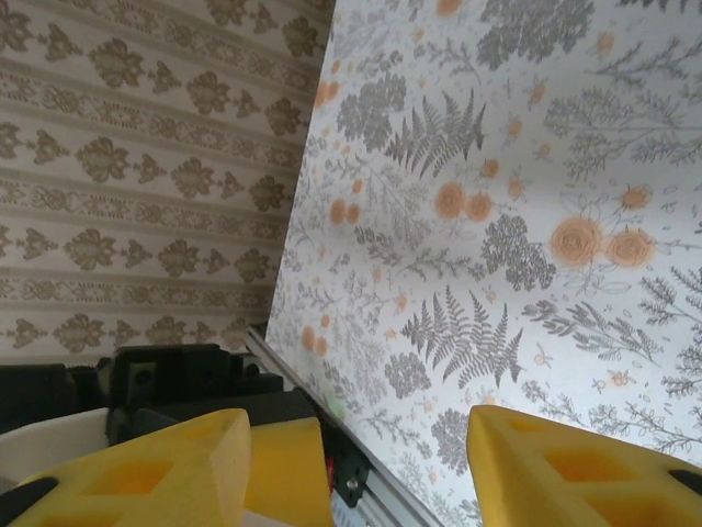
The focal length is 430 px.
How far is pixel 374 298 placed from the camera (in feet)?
1.823

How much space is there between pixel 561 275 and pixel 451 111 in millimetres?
223

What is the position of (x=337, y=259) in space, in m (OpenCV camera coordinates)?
(-0.025, -0.005, 0.632)

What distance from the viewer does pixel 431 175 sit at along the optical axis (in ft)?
1.616

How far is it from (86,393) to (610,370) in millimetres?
349

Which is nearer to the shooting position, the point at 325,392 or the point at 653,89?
the point at 653,89

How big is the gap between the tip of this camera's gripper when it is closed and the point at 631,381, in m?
0.301

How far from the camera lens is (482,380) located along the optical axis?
0.413m

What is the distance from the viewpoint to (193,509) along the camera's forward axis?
0.208 ft

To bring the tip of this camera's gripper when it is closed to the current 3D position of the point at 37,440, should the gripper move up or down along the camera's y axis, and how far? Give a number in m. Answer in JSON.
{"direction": "down", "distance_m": 0.025}

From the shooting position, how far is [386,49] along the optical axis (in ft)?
1.907

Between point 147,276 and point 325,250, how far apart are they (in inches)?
12.53

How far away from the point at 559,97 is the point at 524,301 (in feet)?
0.600

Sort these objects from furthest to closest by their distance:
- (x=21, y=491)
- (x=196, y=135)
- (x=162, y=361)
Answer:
1. (x=196, y=135)
2. (x=162, y=361)
3. (x=21, y=491)

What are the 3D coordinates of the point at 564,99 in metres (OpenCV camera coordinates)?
(0.184, -0.143, 0.371)

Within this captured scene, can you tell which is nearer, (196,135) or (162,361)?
(162,361)

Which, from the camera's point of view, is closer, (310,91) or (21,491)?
(21,491)

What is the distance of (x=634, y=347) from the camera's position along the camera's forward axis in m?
0.311

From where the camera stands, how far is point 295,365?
70.0 cm

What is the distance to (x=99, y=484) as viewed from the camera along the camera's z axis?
6.4 cm

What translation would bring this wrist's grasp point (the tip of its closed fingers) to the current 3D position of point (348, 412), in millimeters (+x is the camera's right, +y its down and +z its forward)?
(-9, 165, 484)

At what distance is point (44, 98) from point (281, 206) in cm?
39.7

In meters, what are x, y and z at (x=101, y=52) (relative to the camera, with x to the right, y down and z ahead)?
(-0.364, -0.304, 0.610)

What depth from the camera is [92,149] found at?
2.086ft

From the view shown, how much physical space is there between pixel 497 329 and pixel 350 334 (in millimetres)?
234

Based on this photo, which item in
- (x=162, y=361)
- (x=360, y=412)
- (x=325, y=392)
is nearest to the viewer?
(x=162, y=361)

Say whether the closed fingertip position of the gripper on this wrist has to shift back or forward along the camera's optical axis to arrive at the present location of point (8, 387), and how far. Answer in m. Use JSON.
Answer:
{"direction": "forward", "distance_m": 0.101}
